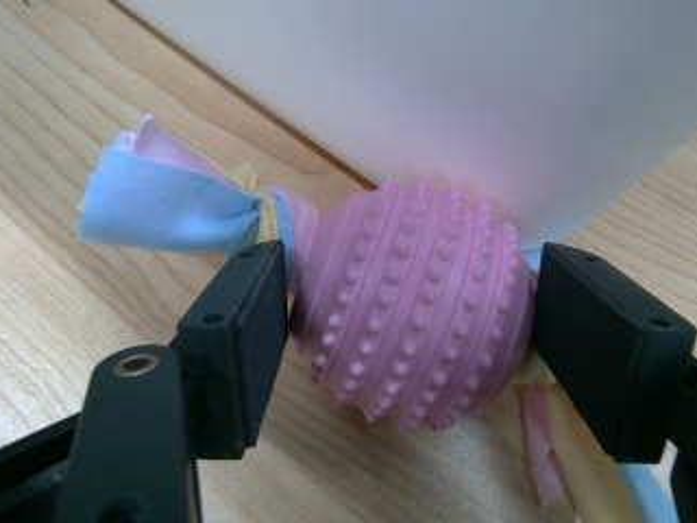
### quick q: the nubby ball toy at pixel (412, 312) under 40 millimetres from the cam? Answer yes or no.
no

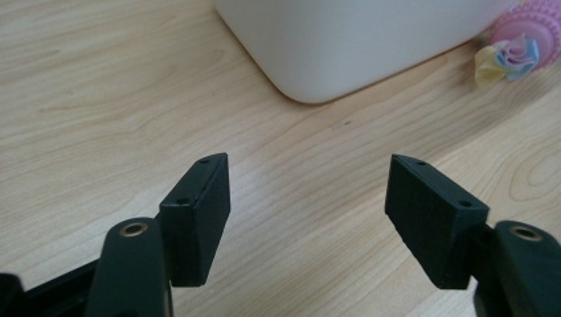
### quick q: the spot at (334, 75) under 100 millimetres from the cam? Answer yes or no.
no

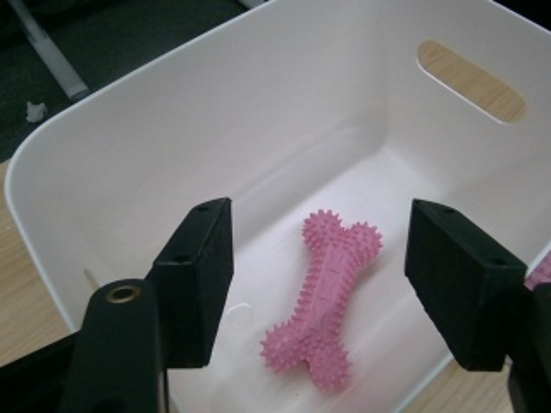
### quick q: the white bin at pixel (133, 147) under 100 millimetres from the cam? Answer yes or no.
no

